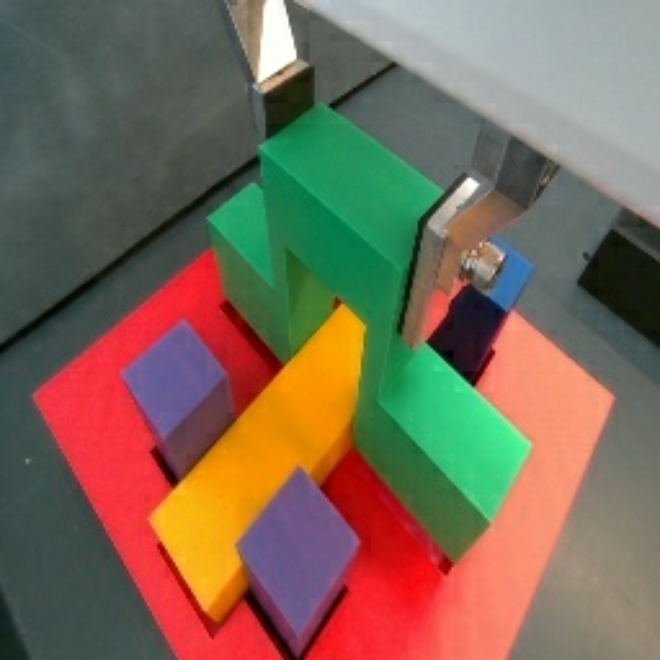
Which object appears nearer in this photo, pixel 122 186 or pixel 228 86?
pixel 122 186

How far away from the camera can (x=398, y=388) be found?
16.9cm

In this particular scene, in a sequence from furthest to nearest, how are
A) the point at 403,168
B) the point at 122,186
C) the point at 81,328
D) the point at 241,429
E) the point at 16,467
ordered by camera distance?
the point at 122,186 > the point at 81,328 > the point at 16,467 > the point at 241,429 > the point at 403,168

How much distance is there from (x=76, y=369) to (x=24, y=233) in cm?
12.0

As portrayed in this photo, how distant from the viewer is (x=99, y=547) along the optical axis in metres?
0.229

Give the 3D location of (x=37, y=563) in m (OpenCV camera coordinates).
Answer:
(-0.160, 0.097, 0.224)

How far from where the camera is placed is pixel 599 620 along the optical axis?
228 millimetres

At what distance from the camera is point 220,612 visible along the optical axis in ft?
0.524

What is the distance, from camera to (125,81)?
31.3 cm

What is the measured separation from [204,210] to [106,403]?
18.4 centimetres

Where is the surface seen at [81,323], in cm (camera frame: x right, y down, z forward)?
(-17.9, -0.5, 29.7)

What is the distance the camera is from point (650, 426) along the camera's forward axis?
28.6 cm

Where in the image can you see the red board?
(581, 478)

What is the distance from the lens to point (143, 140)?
12.75 inches

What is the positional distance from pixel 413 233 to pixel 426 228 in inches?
0.64

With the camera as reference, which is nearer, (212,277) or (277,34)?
(277,34)

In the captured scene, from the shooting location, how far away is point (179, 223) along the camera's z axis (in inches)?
13.77

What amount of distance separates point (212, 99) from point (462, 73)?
0.335 metres
